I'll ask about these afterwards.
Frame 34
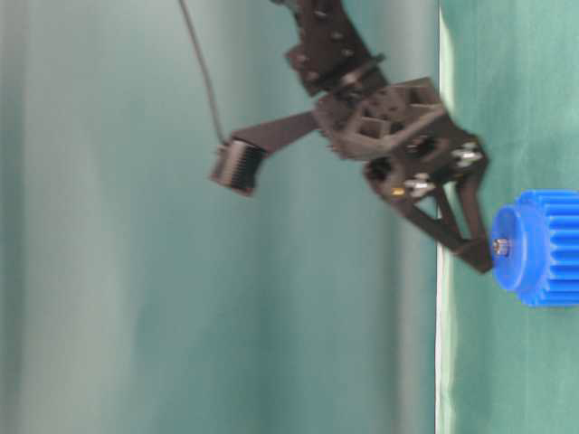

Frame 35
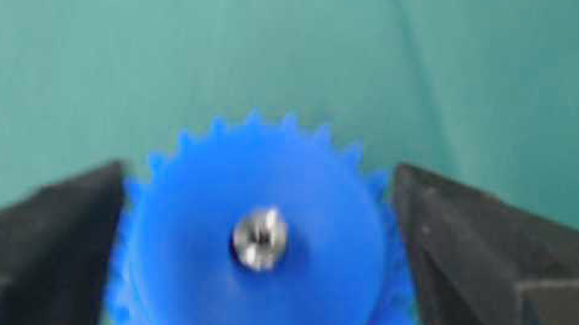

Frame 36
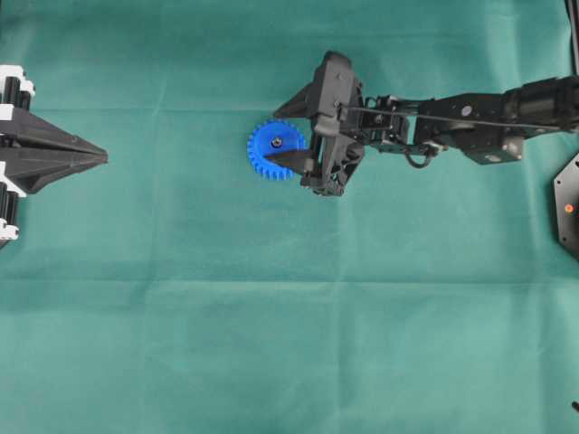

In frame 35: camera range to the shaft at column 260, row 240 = 17.7 centimeters
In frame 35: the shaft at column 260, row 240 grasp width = 1.2 centimeters
